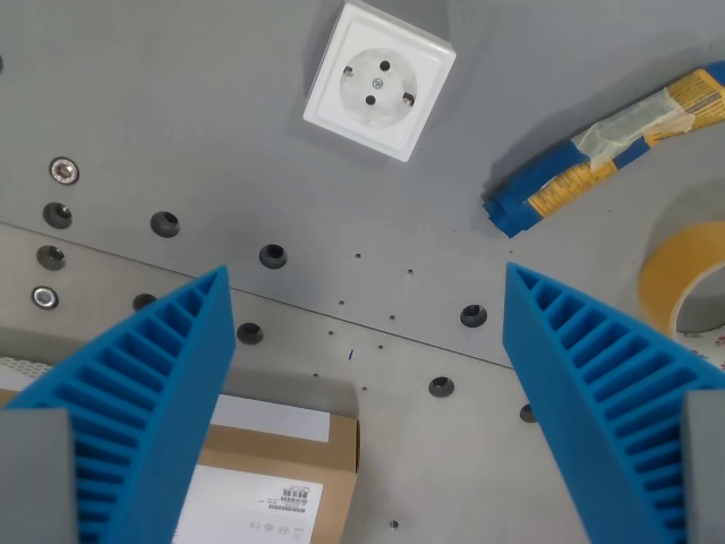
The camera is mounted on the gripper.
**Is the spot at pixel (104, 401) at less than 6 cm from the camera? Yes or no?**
No.

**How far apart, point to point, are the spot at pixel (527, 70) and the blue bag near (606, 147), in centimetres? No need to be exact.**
About 6 cm apart.

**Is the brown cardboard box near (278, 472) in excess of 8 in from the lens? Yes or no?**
Yes.

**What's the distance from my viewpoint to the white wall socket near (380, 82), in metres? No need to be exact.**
0.37 m.

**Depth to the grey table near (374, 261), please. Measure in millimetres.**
448 mm, roughly.

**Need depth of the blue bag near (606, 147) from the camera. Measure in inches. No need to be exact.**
Maybe 15 in.

